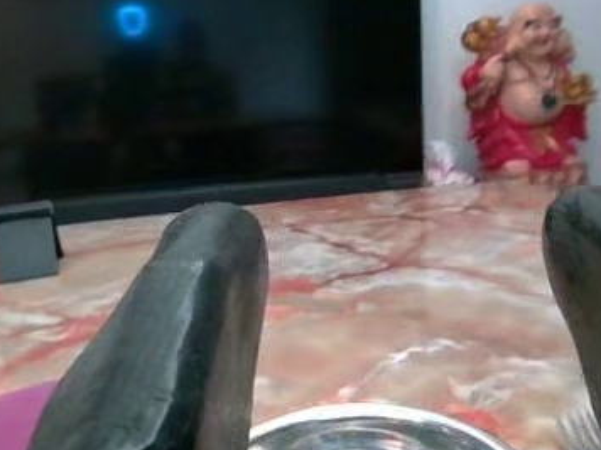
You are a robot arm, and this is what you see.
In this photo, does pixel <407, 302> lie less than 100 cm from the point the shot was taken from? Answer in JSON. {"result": true}
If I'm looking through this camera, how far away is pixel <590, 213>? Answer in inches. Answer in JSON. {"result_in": 3.5}
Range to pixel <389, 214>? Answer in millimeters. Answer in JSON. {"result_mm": 884}
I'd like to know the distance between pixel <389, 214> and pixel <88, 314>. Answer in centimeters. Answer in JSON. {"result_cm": 41.7}
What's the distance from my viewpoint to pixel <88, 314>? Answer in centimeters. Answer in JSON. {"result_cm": 62.0}
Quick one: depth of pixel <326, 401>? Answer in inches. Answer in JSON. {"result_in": 17.4}
